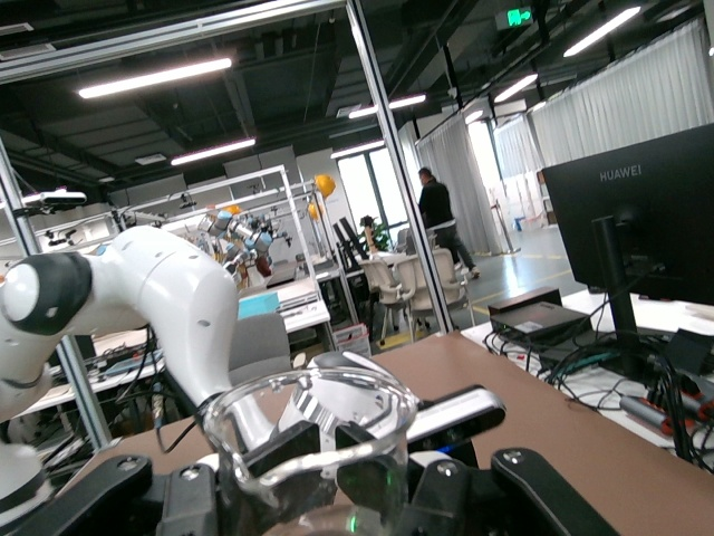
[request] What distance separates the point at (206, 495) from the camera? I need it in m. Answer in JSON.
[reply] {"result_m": 0.101}
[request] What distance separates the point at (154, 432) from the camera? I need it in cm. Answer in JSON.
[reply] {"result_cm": 134.2}
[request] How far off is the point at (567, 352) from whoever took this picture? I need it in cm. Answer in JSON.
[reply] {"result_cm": 99.4}
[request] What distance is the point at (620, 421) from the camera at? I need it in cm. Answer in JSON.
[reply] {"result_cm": 74.2}
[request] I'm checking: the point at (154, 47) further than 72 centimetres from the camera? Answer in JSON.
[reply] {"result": true}
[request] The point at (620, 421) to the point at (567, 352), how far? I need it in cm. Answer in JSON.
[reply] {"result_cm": 26.3}
